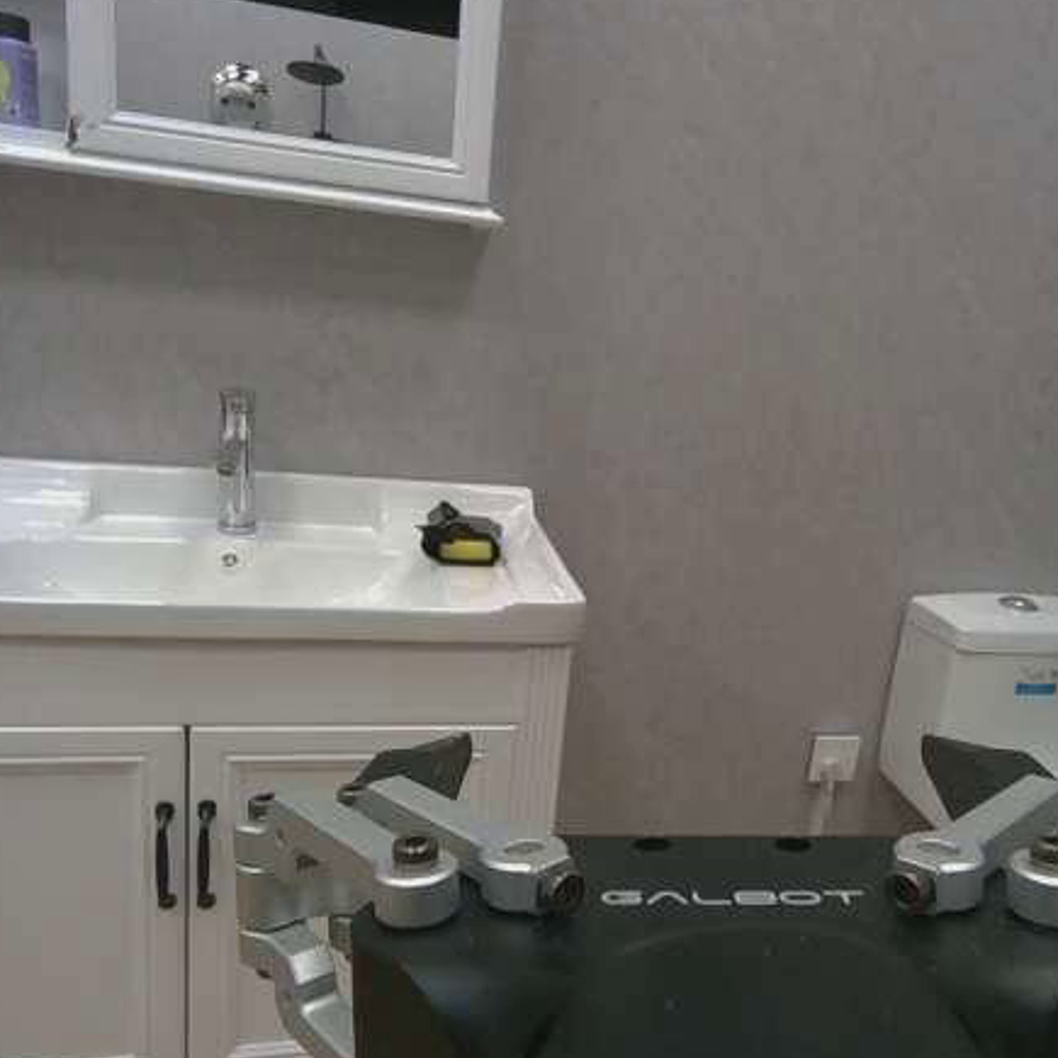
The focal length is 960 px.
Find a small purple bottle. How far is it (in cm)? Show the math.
Location: (13, 103)
Edges: (15, 15), (15, 122)
Size in pixels = 122 - 15 = 107 px
True size ~ 11.9 cm
Distance = focal length * true size / size in pixels = 960 * 11.9 / 107 = 106.8 cm
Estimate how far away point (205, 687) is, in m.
0.934
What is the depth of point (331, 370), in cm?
132.7
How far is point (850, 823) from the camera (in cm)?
174.6
